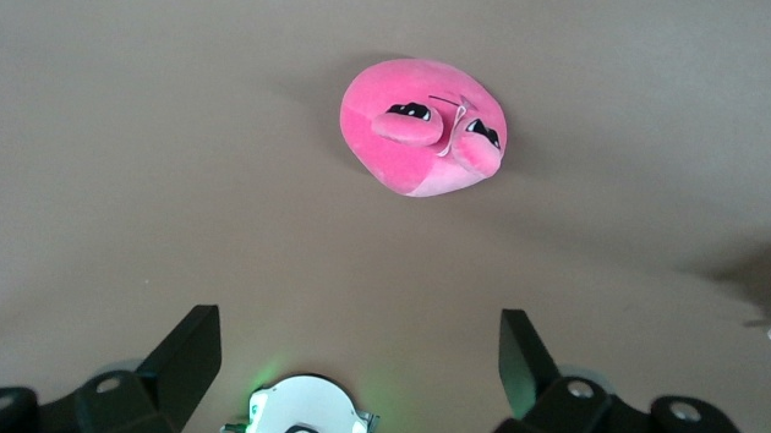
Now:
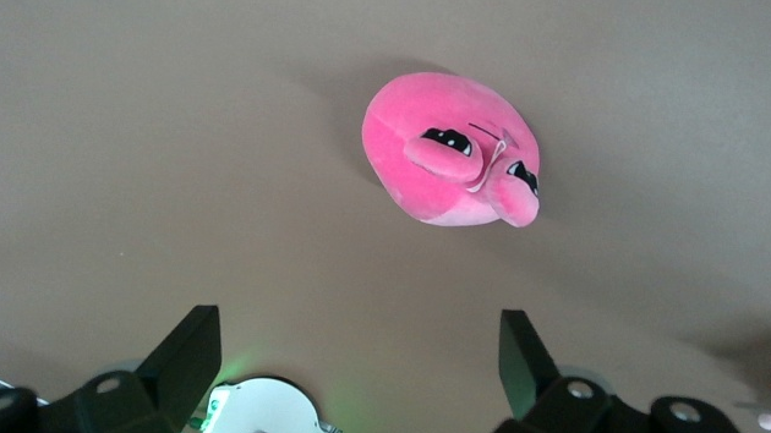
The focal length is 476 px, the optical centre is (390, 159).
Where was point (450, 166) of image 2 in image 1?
[412, 132]
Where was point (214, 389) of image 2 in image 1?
[253, 395]
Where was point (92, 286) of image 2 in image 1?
[125, 316]
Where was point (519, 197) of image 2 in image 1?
[480, 149]
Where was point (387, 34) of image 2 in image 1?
[349, 34]
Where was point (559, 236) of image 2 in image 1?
[543, 192]
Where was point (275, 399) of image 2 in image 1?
[311, 394]
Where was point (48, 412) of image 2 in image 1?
on the gripper
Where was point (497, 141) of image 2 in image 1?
[457, 107]
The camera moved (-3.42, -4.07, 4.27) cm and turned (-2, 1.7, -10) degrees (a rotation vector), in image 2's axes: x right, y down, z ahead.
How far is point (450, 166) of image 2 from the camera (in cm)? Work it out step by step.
Match in image 1: (412, 132)
Lens distortion: small
With the camera's turn undone = (412, 132) rotated by (2, -1.7, 10) degrees = (404, 118)
Shift in y = 118 - 166 = -48 px
Pixels from centre = 118 - 159 = -41 px
Depth = (focal length * move down - pixels from centre * move ahead) / shift = (476 * (-4.07) - (-41) * 4.27) / (-48) = (-1937.32 - (-175.07)) / (-48) = -1762.25 / (-48) = 36.7 cm
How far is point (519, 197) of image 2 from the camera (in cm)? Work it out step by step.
Match in image 1: (480, 149)
Lens distortion: small
With the camera's turn undone = (480, 149) rotated by (2, -1.7, 10) degrees = (467, 147)
Shift in x = 467 - 519 = -52 px
Pixels from centre = 467 - 390 = 77 px
Depth = (focal length * move right - pixels from centre * move ahead) / shift = (476 * (-3.42) - 77 * 4.27) / (-52) = (-1627.92 - 328.79) / (-52) = -1956.71 / (-52) = 37.6 cm
